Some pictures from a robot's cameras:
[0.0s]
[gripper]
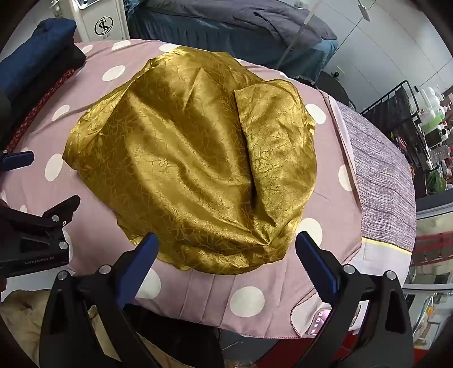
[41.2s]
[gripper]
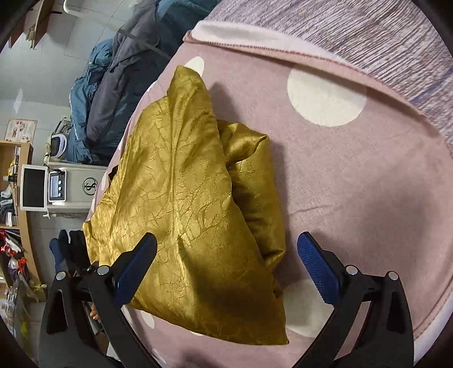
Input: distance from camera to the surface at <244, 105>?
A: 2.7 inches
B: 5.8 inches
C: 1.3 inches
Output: B
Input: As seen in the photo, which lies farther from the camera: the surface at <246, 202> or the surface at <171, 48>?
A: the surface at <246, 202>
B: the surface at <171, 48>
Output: B
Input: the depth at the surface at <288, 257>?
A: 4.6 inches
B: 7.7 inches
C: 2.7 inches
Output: A
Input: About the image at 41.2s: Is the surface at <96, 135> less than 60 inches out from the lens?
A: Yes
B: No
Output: A
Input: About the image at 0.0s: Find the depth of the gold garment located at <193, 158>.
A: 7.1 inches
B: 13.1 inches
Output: A
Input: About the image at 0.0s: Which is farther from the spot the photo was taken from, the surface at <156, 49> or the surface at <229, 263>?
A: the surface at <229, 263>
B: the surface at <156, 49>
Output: B
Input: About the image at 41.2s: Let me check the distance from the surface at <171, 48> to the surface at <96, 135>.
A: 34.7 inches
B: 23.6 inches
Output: A
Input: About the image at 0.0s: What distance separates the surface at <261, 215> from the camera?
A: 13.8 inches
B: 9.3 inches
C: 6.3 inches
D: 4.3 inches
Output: C
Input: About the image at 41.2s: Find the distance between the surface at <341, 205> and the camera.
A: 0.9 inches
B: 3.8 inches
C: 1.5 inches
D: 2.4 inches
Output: B
